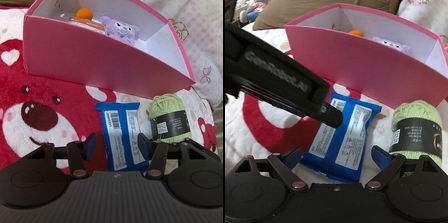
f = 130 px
Distance of the blue snack packet @ 122,135 from the lens, in millimetres? Reply in plain English.
The distance from the camera to the blue snack packet @ 122,135 is 196 mm.
Depth reading at the pink box @ 87,58, in millimetres? Reply in plain English.
Along the camera's viewing axis, the pink box @ 87,58 is 146 mm out.
Work out how far the purple plush @ 121,32 is from the camera's viewpoint. [millimetres] Reply in plain English.
The range from the camera to the purple plush @ 121,32 is 252 mm.
Which sits closer to the camera, the pink checked pillow @ 214,37 or the green yarn ball @ 169,118, in this frame? Reply in plain English.
In the comparison between the pink checked pillow @ 214,37 and the green yarn ball @ 169,118, the closer to the camera is the green yarn ball.
